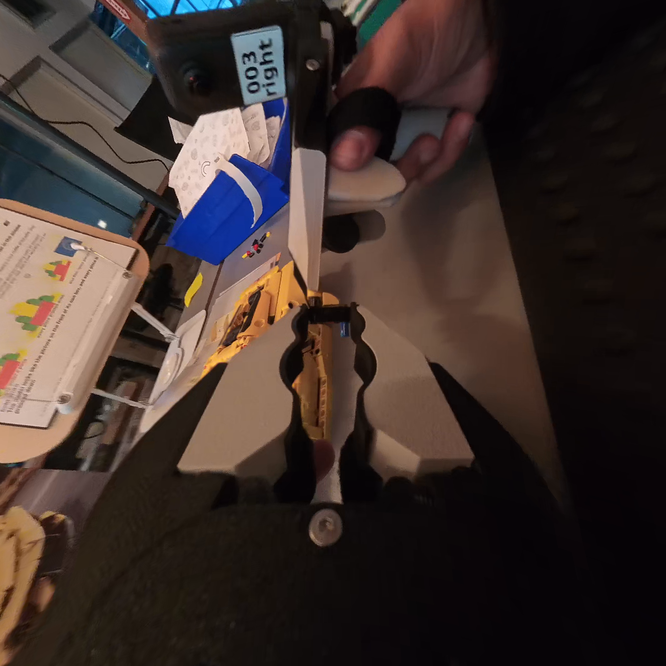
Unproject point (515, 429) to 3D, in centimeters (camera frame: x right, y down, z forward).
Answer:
(8.4, 4.4, 12.8)

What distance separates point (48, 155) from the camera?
3345 millimetres

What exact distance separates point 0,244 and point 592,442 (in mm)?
650

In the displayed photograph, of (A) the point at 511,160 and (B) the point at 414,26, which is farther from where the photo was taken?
(A) the point at 511,160

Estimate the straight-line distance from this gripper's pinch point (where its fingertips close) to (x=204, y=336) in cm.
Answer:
39.6

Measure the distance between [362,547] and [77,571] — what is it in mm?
48

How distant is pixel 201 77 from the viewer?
0.562 ft

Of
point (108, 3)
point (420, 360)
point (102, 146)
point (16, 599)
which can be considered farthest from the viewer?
point (102, 146)

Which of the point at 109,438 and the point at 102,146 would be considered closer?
the point at 109,438

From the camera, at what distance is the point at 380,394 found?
8.2 cm

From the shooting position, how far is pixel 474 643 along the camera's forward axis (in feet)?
0.12

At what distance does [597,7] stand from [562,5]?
0.02 m

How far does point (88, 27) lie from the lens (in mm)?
3900

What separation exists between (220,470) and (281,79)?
0.24 m

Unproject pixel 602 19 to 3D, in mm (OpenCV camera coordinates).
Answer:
(133, -155, 138)

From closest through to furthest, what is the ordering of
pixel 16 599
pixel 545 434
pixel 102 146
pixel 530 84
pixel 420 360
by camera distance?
pixel 420 360 < pixel 545 434 < pixel 530 84 < pixel 16 599 < pixel 102 146

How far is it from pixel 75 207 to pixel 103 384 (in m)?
3.18

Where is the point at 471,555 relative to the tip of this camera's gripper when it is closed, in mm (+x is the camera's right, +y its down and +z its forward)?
(23, 51, -106)

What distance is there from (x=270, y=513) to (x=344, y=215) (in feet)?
0.55

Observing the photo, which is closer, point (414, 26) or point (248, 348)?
point (248, 348)

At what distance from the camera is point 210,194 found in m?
0.44

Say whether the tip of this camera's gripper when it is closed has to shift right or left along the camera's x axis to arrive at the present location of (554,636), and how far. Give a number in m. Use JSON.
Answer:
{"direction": "right", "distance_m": 0.031}

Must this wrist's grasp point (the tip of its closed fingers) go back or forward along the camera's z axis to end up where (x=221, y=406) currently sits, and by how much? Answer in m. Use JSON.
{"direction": "back", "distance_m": 0.075}

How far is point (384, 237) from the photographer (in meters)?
0.25

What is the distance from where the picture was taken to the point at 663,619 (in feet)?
0.24

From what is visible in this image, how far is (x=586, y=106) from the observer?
0.14 metres

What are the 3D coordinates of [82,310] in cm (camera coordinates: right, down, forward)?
(-35.8, -3.2, 40.0)
